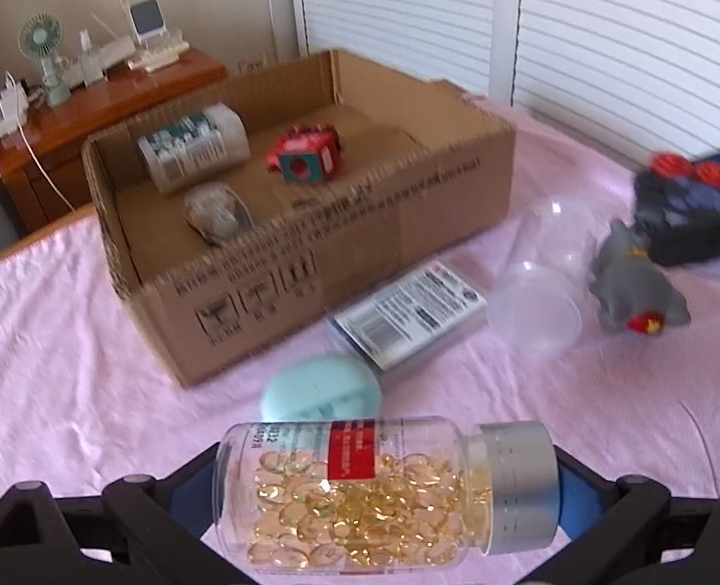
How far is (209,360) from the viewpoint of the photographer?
0.263 m

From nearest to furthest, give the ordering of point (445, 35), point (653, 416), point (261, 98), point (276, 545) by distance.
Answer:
point (276, 545) < point (653, 416) < point (261, 98) < point (445, 35)

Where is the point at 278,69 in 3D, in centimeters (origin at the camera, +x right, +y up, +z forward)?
(-7.9, 21.0, 43.7)

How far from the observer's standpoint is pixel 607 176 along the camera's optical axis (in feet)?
1.265

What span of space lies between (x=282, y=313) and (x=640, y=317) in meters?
0.195

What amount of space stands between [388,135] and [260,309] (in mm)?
225

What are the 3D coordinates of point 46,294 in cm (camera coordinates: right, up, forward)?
(-24.8, 0.3, 34.2)

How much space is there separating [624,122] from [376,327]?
19.69 inches

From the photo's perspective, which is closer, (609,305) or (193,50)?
(609,305)

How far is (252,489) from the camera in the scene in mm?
114

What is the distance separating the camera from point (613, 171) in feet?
1.283

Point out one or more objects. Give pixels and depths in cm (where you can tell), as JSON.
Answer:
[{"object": "clear plastic jar", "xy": [543, 288]}, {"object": "mint green case", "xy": [319, 395], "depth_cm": 23.5}, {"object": "grey toy animal", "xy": [630, 288], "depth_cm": 24.3}, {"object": "red toy", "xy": [304, 159], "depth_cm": 35.5}, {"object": "open cardboard box", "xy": [327, 255], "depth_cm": 27.0}, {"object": "white bottle", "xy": [192, 143], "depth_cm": 37.0}]

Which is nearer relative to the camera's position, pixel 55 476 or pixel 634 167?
pixel 55 476

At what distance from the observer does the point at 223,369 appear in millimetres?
274

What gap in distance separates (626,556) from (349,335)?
21.6 centimetres

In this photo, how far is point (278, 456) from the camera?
0.389ft

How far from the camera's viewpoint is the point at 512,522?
0.358 feet

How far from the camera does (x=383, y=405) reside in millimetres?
252
